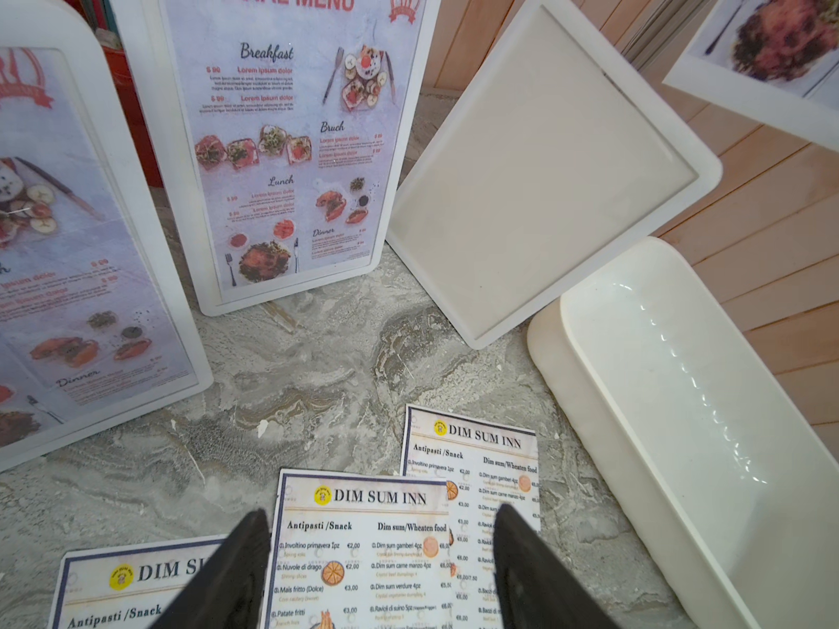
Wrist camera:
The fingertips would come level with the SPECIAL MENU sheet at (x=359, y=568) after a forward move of 92 mm.
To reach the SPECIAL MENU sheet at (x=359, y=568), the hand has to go left.
